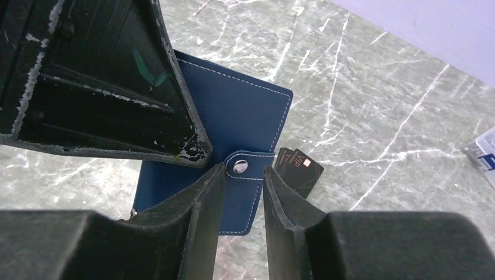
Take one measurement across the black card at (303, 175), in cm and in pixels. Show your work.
True size ~ 5.3 cm
Edge pixels: (286, 163), (315, 183)
Size in pixels = sqrt((315 - 286)**2 + (183 - 163)**2) = 35 px
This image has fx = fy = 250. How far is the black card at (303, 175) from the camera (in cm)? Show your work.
Depth = focal length * true size / size in pixels = 250 * 5.3 / 35 = 37.9 cm
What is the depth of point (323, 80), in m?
0.47
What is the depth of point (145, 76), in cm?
10.1
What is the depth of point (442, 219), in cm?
3.3
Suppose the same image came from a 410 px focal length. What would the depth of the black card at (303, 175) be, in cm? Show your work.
Depth = focal length * true size / size in pixels = 410 * 5.3 / 35 = 62.1 cm
